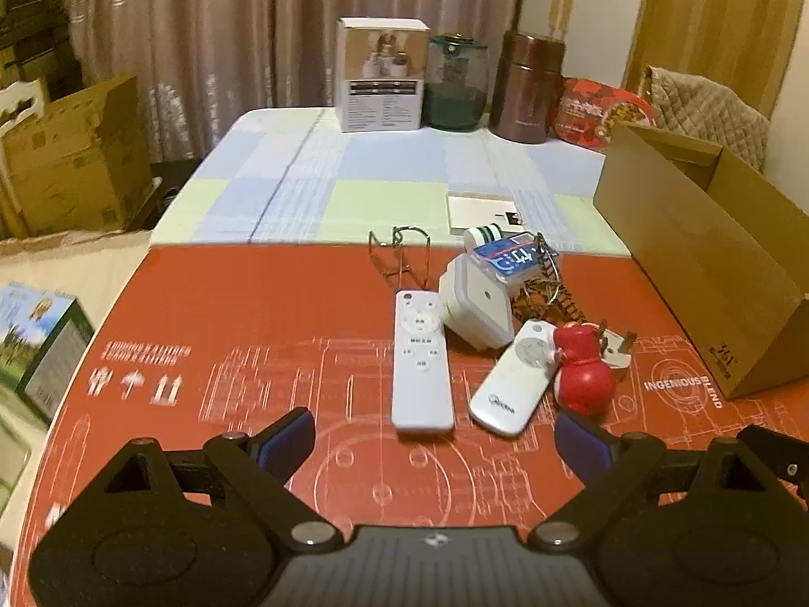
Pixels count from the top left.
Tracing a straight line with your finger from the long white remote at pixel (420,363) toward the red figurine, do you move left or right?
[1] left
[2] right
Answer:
[2] right
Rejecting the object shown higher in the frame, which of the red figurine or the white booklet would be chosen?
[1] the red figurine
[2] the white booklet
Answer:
[1] the red figurine
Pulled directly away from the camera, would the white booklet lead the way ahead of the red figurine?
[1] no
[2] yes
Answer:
[2] yes
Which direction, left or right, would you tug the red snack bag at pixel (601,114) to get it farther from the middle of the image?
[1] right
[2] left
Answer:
[1] right
